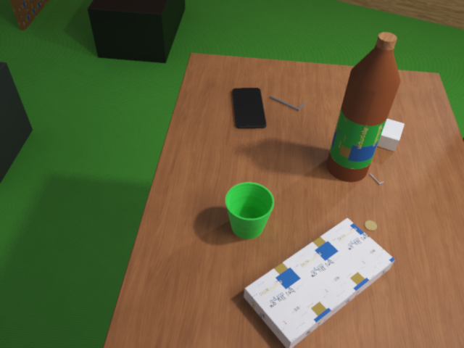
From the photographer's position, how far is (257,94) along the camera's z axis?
1.12 m

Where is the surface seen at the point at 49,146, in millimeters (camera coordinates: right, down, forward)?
(-928, -138, 2296)

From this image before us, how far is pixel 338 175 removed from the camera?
94.0 centimetres

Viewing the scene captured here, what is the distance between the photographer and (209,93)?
1.13 metres

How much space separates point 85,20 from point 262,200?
2.79 meters

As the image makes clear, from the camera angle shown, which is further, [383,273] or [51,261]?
[51,261]

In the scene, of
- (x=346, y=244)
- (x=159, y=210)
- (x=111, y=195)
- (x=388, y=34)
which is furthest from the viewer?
(x=111, y=195)

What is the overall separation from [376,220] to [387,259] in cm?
11.3

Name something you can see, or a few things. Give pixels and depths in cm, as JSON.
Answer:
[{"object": "phone", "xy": [249, 108], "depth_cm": 108.4}, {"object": "bottle", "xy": [364, 111], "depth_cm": 80.7}]

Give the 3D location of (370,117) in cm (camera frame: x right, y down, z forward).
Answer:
(25.0, -10.3, 81.3)

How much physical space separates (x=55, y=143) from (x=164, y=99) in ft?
2.12

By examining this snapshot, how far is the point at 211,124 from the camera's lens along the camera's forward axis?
105.3 cm

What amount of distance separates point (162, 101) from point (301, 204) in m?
1.82

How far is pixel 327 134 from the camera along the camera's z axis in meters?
1.04

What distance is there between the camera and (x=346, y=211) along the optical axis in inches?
35.02

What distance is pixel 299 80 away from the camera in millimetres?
1183

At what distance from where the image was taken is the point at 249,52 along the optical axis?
294.3 cm

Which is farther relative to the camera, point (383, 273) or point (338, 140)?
point (338, 140)
